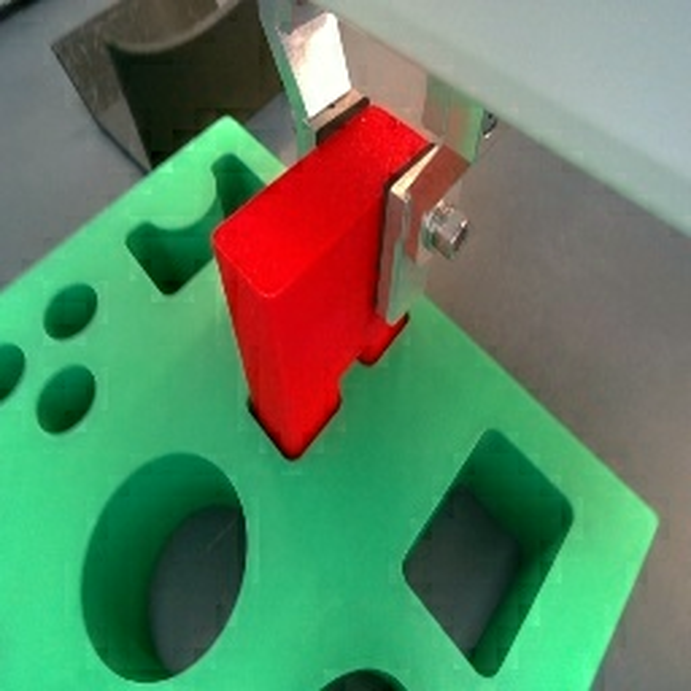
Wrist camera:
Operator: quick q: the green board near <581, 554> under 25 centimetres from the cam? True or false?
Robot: true
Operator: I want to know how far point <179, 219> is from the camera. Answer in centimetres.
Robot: 19.1 centimetres from the camera.
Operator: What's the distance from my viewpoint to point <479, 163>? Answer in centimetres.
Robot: It's roughly 27.2 centimetres from the lens.
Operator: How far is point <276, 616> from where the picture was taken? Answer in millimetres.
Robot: Roughly 125 millimetres from the viewpoint.
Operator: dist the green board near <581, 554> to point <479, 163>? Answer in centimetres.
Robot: ~19.8 centimetres
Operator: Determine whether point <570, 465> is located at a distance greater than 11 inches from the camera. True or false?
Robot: false
